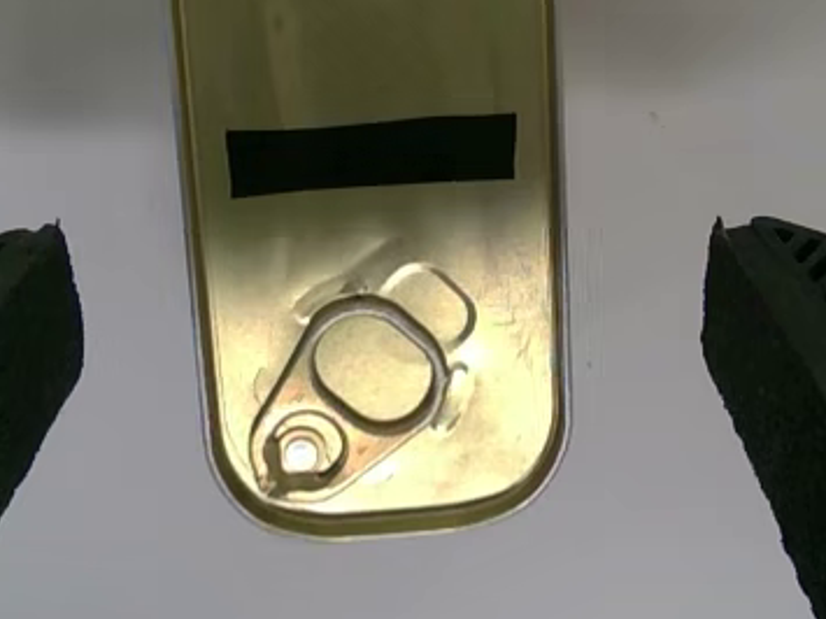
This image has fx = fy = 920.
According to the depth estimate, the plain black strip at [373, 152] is 5 in from the camera.
